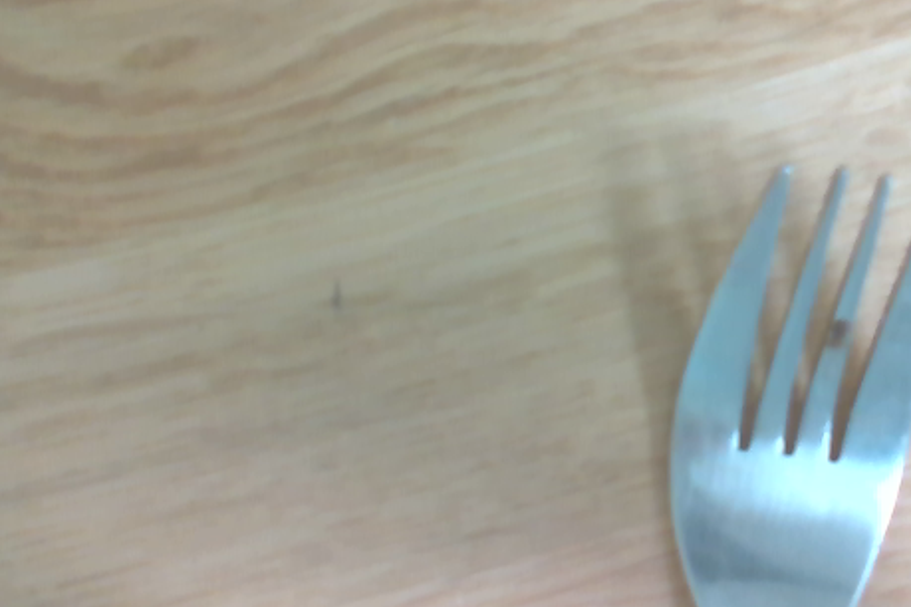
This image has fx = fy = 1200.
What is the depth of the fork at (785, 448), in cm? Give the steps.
Actual size ≈ 2.8 cm
Endpoints: (675, 423), (900, 475)
Apparent size = √((900 - 675)² + (475 - 423)²) = 231 px
Depth = focal length · actual size / apparent size = 1200 · 2.8 / 231 = 14.5 cm
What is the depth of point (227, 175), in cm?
14.6
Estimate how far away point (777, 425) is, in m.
0.145
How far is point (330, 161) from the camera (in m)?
0.147
